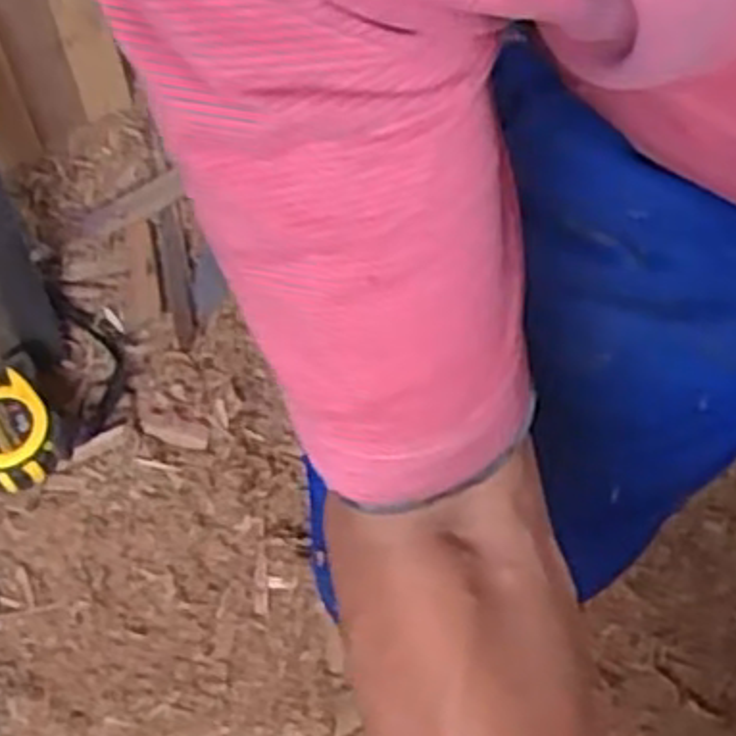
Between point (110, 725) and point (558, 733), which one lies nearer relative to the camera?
point (558, 733)

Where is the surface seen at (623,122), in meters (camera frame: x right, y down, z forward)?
(0.113, -0.109, 0.524)

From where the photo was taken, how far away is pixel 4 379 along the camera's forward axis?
0.72m

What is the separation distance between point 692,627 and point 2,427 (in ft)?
1.44

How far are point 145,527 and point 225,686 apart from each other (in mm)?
107

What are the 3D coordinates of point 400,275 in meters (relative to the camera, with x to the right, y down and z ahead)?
(0.009, -0.026, 0.325)

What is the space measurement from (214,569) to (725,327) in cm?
34.4

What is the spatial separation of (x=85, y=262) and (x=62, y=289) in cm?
3.3

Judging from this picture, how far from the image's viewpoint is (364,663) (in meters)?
0.39

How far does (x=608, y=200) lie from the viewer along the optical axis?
54.0cm

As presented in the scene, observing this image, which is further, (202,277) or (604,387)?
(202,277)

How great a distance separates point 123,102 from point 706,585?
1.660 ft

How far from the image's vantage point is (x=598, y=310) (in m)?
0.56

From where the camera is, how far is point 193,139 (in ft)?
1.01

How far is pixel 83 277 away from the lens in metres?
0.78

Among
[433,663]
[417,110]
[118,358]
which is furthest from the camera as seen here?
[118,358]

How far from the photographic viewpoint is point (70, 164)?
807 mm

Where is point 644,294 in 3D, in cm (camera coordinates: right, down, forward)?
(12.5, -3.4, 54.5)

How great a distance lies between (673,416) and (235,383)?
290mm

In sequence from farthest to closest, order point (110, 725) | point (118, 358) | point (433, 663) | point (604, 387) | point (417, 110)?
point (118, 358), point (110, 725), point (604, 387), point (433, 663), point (417, 110)

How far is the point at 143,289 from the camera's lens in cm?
78.2

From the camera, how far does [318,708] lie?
27.70 inches

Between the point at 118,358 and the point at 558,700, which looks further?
the point at 118,358
